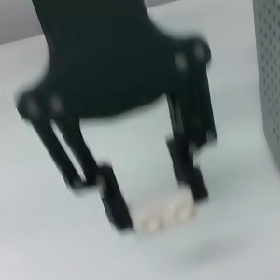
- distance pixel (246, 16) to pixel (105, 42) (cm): 44.0
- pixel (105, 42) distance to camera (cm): 25.9
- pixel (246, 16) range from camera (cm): 66.5
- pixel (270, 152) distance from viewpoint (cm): 44.4
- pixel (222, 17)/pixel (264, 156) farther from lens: pixel (222, 17)
